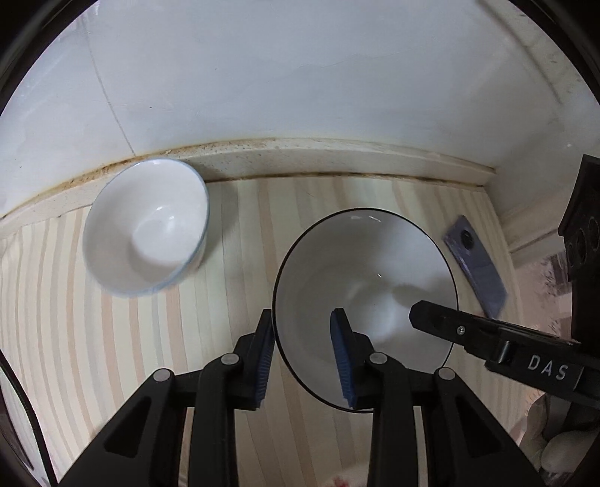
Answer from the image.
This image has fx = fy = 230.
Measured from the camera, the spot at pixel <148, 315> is 7.9 inches away.
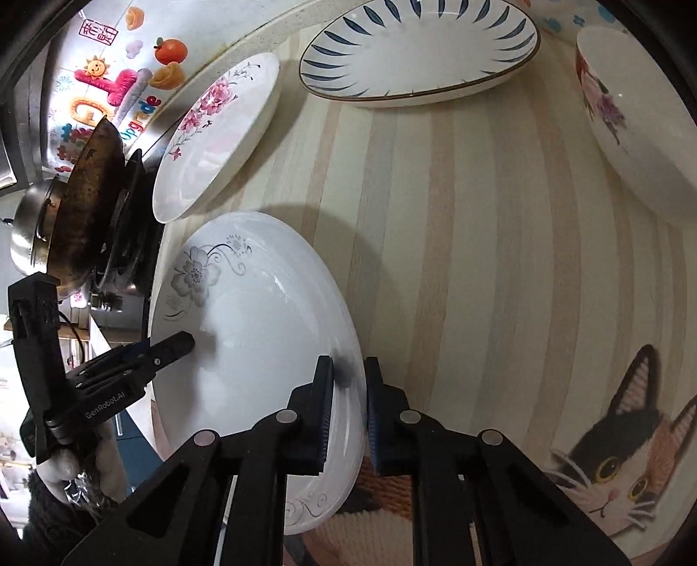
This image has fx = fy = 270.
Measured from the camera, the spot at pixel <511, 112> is 4.3 inches away.
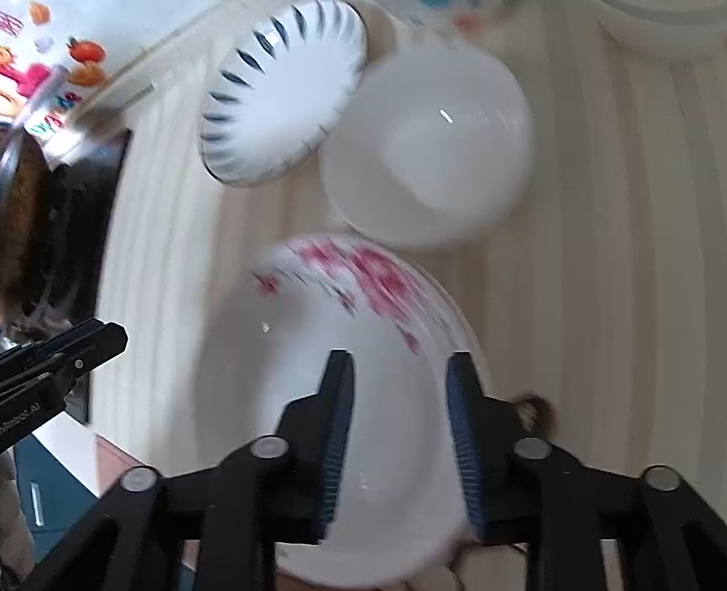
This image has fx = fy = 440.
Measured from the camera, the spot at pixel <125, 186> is 19.4 inches away.
